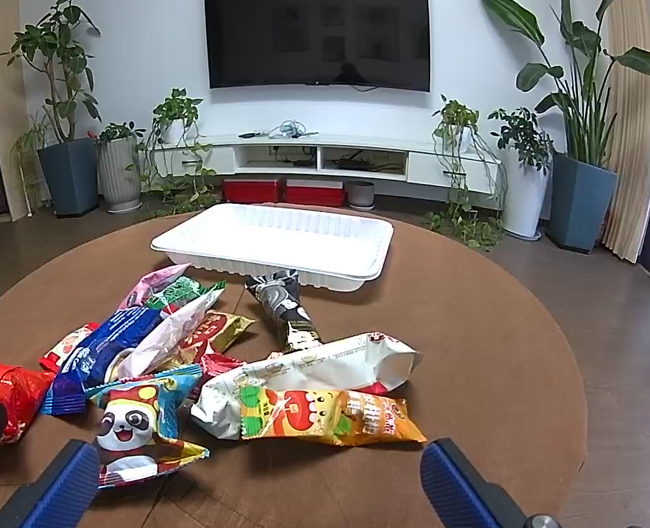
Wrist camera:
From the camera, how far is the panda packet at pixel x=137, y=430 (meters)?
0.18 m
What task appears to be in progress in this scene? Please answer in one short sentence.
The robot appears to be about to place the packaged snacks into the white tray.
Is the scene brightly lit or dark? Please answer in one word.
Bright
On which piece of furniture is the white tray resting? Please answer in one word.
Table
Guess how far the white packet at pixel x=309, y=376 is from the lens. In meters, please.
0.24 m
